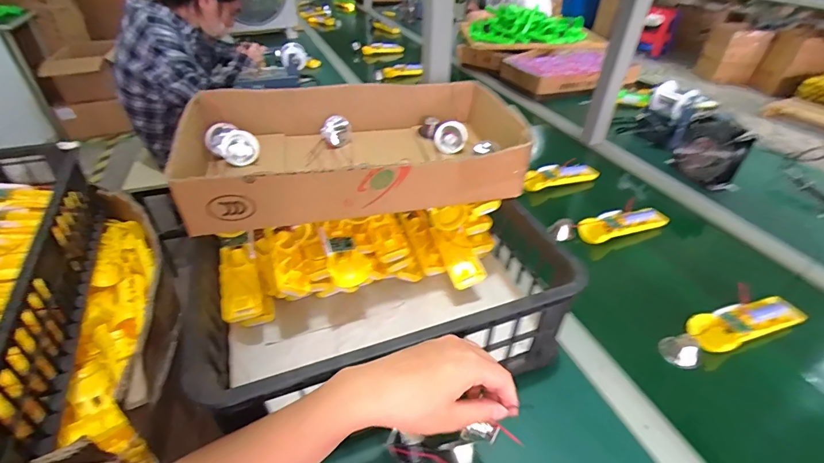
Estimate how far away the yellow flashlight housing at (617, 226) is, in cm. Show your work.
Edges: (578, 236), (663, 213)
Actual span ≈ 15.7 cm
Span in pixels = sqrt((663 - 578)^2 + (236 - 213)^2) = 88 px
Focal length ≈ 390 px
Depth = focal length * actual span / span in pixels = 390 * 15.7 / 88 = 69.6 cm
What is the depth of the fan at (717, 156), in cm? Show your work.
Edges: (730, 117), (692, 182)
Actual span ≈ 15.6 cm
Span in pixels = sqrt((730 - 692)^2 + (182 - 117)^2) = 75 px
Depth = focal length * actual span / span in pixels = 390 * 15.6 / 75 = 81.1 cm
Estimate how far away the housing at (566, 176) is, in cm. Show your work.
Edges: (523, 185), (598, 171)
Actual span ≈ 16.1 cm
Span in pixels = sqrt((598 - 523)^2 + (185 - 171)^2) = 76 px
Depth = focal length * actual span / span in pixels = 390 * 16.1 / 76 = 82.6 cm
